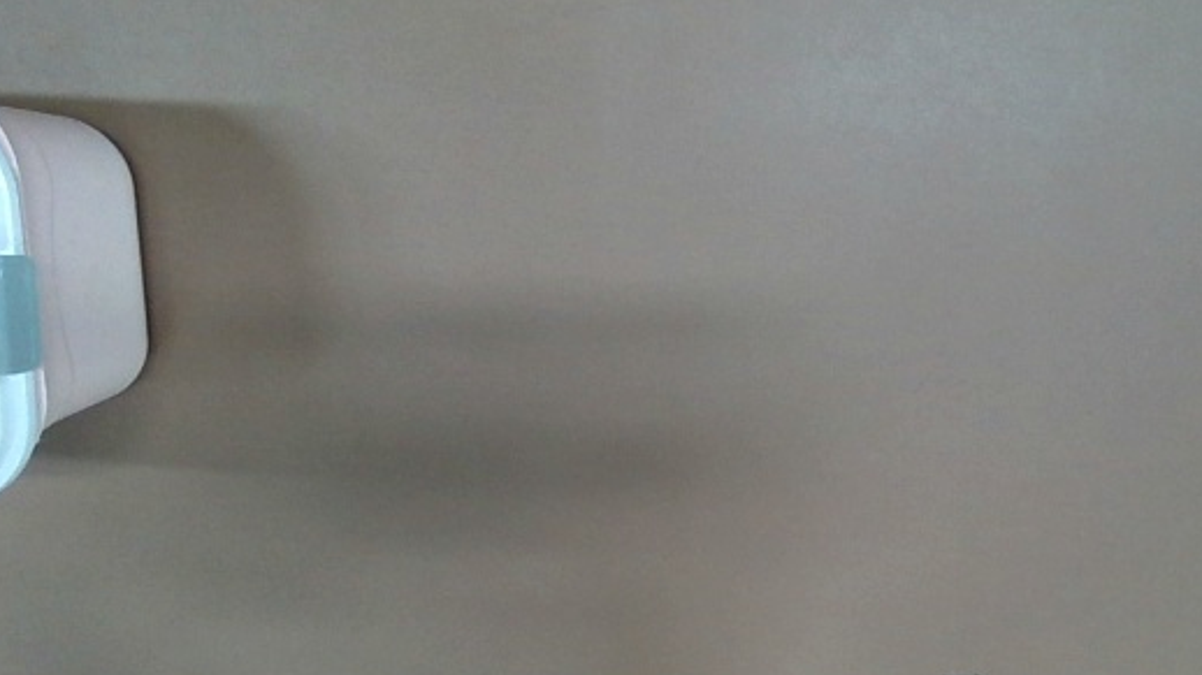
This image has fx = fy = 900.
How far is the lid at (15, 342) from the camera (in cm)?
51.8
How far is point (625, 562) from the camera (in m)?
0.67
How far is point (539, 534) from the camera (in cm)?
67.0
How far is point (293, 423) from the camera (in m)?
0.66
